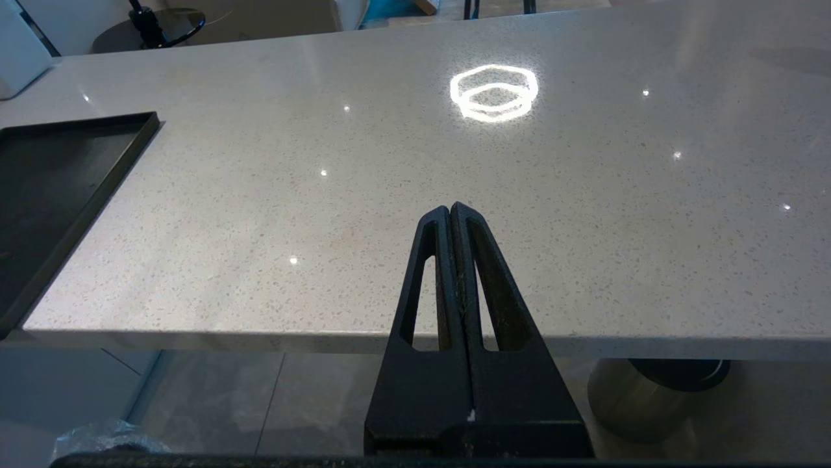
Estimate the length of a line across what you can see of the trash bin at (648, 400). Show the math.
Physical span: about 26.0 cm
Endpoints: (588, 400), (701, 401)
Span in the image = sqrt((701 - 588)^2 + (401 - 400)^2) = 113 px
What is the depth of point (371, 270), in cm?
37.8
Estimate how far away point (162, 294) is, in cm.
38.7
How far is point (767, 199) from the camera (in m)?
0.379
